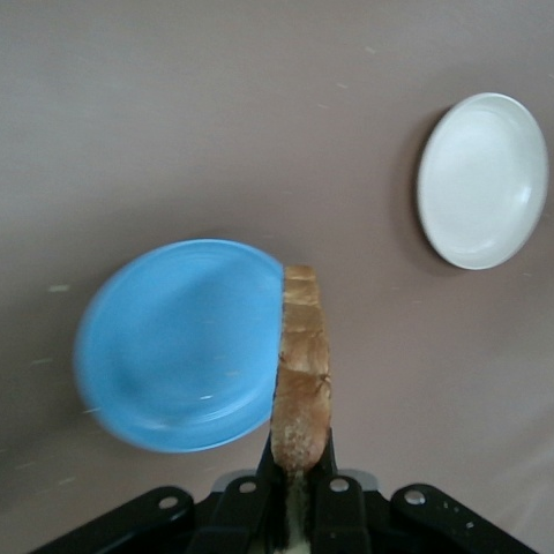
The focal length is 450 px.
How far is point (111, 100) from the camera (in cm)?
34.1
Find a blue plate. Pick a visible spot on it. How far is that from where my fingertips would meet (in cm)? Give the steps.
Where the fingertips would meet: at (301, 451), depth ≈ 16.4 cm
Blue plate: at (178, 337), depth ≈ 40.1 cm
Forward = object depth − fingertip depth = 40.1 − 16.4 = 23.7 cm
Right of the fingertips ≈ -12.6 cm
Down from the fingertips ≈ -1.2 cm
Total distance = √(forward² + right² + down²) = √(23.7² + (-12.6)² + (-1.2)²) = 26.9 cm
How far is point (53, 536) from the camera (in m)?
0.393
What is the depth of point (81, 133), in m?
0.337
